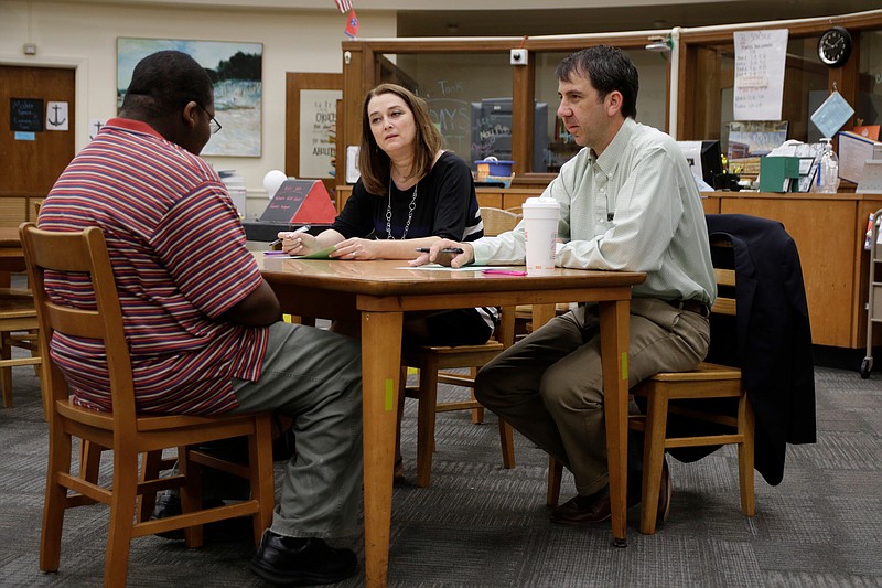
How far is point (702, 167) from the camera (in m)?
5.918
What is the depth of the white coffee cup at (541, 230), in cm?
220.5
